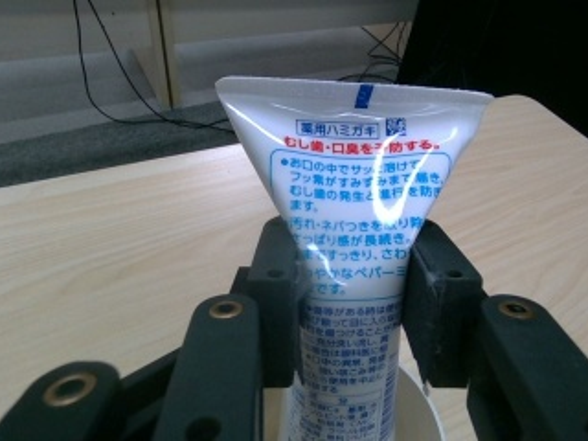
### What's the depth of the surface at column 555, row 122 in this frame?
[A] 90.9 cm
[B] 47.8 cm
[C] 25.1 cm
[B] 47.8 cm

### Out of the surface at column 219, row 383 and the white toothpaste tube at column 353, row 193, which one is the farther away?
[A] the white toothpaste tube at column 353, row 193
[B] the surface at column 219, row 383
[A] the white toothpaste tube at column 353, row 193

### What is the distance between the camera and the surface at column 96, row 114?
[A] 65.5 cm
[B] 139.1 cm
[B] 139.1 cm

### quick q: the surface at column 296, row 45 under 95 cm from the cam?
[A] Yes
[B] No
[B] No

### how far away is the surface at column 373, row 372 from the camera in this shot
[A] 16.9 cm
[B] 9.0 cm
[B] 9.0 cm

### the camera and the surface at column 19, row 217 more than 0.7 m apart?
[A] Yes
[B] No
[B] No

